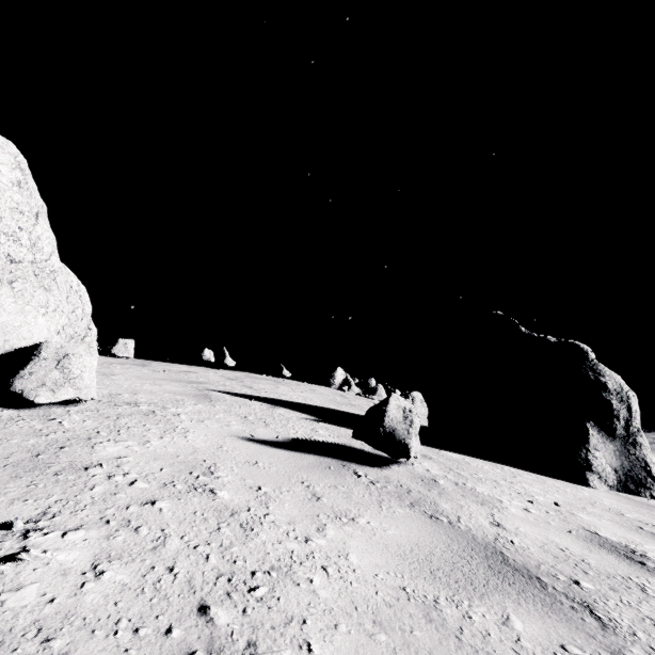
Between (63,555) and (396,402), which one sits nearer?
(63,555)

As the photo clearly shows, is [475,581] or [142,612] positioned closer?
[142,612]

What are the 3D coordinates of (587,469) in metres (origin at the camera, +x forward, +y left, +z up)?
(4.77, -3.61, -2.00)

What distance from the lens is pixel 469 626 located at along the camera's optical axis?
121cm

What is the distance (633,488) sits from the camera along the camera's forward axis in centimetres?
489

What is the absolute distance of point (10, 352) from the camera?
2.98 m

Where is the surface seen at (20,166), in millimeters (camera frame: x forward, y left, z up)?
(3186, 2878, 1496)

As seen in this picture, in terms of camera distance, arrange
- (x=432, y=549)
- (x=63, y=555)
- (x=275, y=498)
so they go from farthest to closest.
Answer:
(x=275, y=498) → (x=432, y=549) → (x=63, y=555)

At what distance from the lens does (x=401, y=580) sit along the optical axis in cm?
142

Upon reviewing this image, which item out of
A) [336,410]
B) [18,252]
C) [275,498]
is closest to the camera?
[275,498]

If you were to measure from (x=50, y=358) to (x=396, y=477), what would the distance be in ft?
10.3

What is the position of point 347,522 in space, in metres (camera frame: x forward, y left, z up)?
(1.90, -0.11, -1.09)

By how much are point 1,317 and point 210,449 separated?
7.20 ft

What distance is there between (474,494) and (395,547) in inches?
61.7

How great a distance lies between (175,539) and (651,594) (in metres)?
2.30

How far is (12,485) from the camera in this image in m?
1.55

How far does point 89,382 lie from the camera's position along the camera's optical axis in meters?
3.04

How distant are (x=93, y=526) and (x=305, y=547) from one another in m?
0.89

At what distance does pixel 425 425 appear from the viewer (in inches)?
338

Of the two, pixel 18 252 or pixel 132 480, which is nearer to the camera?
pixel 132 480

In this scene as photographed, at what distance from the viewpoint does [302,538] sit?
1.62 meters

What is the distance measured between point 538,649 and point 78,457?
2374mm

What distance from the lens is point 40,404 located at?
296cm
